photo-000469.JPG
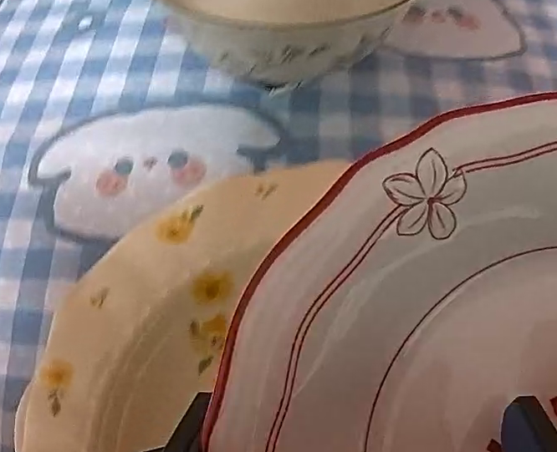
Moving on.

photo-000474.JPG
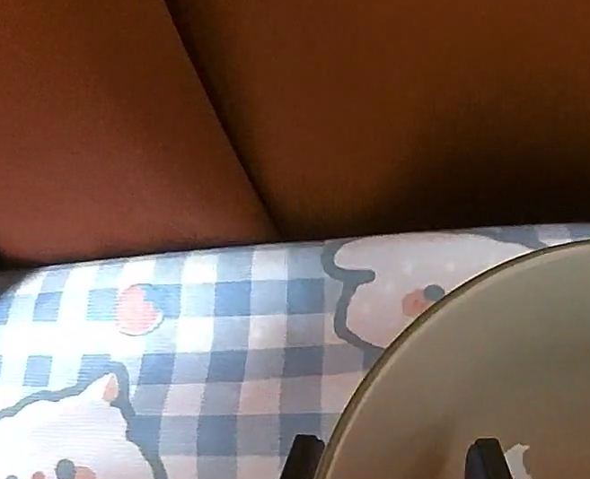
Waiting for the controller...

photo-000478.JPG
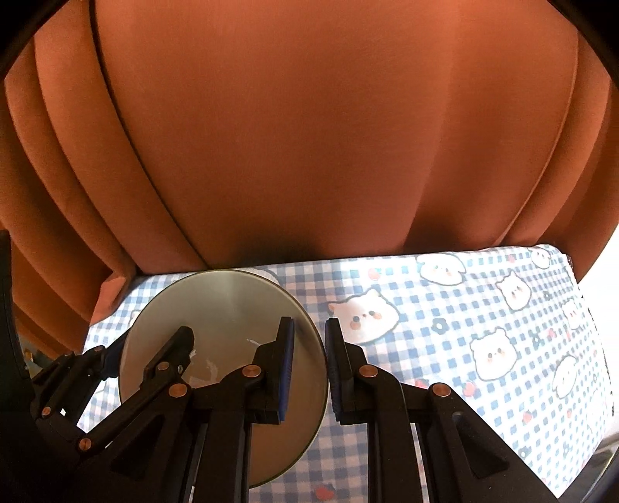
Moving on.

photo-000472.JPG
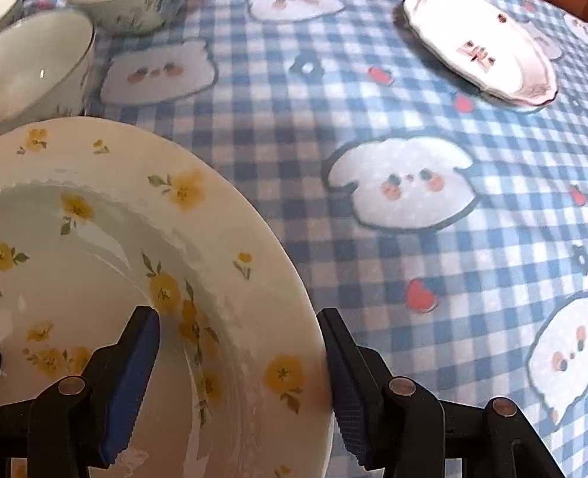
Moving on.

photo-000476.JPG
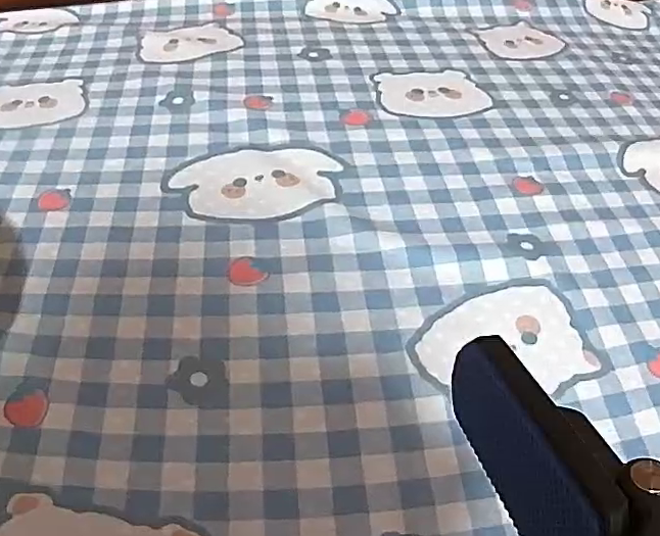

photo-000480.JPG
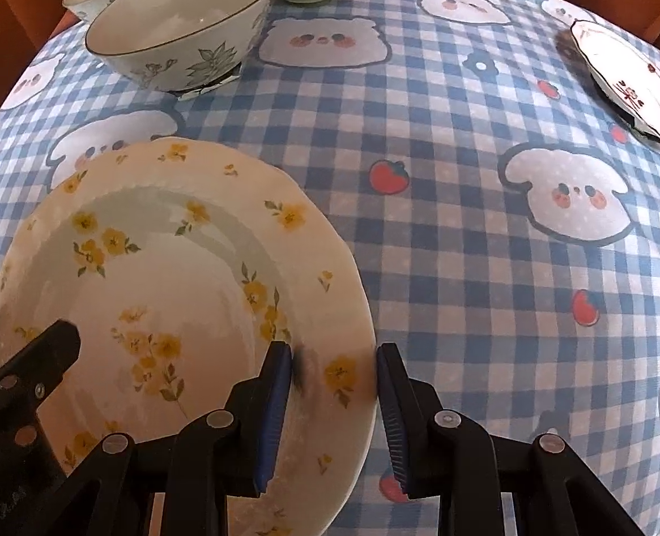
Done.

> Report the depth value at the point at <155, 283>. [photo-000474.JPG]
Roughly 0.235m.
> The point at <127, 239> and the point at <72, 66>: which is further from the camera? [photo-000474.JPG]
The farther one is the point at <127, 239>.
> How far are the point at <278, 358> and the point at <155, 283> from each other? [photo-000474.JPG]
~0.068m
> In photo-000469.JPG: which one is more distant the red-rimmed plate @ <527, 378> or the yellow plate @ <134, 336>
The more distant is the yellow plate.
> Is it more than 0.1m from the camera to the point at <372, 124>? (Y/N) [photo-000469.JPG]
Y
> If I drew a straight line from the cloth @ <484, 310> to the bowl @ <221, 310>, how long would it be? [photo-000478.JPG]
0.406m
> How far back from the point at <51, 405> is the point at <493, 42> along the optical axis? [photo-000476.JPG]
About 0.318m further away.
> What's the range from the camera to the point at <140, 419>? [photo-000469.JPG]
Somewhere near 0.154m.
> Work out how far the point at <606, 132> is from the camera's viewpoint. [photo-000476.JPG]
Roughly 0.489m from the viewpoint.
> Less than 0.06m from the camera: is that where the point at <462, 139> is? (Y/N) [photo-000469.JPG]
N
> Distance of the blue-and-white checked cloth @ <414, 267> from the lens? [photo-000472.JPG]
Roughly 0.223m.
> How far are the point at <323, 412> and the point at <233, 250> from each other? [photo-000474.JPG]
About 0.084m, straight-line.
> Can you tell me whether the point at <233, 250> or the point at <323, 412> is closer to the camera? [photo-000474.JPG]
The nearer one is the point at <323, 412>.
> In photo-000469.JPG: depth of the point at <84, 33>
About 0.280m.
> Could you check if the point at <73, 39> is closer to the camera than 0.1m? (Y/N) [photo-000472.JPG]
N
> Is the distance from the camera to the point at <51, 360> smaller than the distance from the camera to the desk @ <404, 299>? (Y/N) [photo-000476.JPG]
Y
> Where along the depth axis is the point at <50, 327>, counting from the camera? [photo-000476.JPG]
About 0.312m from the camera.
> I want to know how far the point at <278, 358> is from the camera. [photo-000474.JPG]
0.204m.
